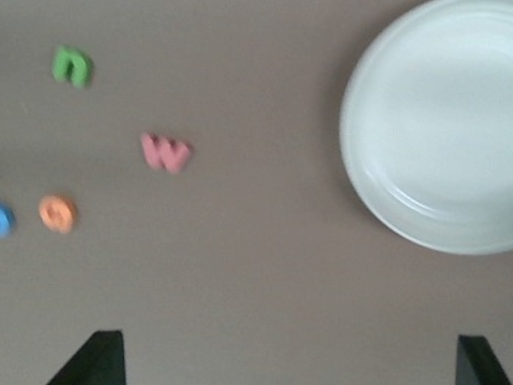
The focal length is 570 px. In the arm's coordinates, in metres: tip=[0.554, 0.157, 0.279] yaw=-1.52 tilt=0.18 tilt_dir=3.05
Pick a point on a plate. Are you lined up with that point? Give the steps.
Plate: pixel (480, 128)
Where the gripper would land: (323, 112)
Offset right in the picture ≈ 0.119 m
Offset up in the picture ≈ -0.012 m
Picture right, in the arm's axes = (cos(yaw), sin(yaw)) = (cos(-1.52), sin(-1.52)) = (0.051, -0.999)
Picture up, in the arm's axes = (-sin(yaw), cos(yaw)) = (0.999, 0.051)
Move = offset right × picture right + offset up × picture up = 0.119 × (0.051, -0.999) + (-0.012) × (0.999, 0.051) = (-0.006, -0.119) m
New position = tip + move = (0.554, 0.157) + (-0.006, -0.119) = (0.548, 0.038) m
Length of the move = √((-0.006)² + (-0.119)²) = 0.119 m
Lined up (within 0.02 m)? 0.119 ≥ 0.02, so no
